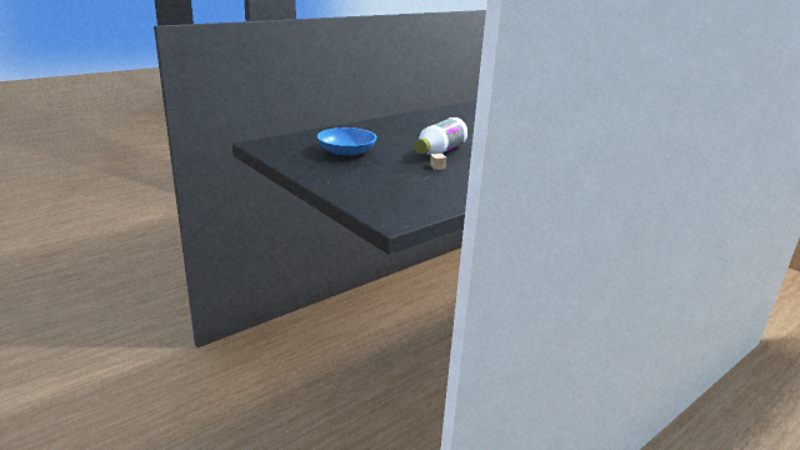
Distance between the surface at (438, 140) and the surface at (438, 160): 6.1 centimetres
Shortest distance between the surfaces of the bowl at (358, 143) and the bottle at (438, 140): 8.0 centimetres
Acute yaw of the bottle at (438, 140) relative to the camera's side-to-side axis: 56 degrees
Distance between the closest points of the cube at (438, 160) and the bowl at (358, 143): 12.1 centimetres
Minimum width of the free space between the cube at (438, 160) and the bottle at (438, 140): 1.7 centimetres
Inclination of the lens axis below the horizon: 26 degrees
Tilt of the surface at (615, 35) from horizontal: 90 degrees
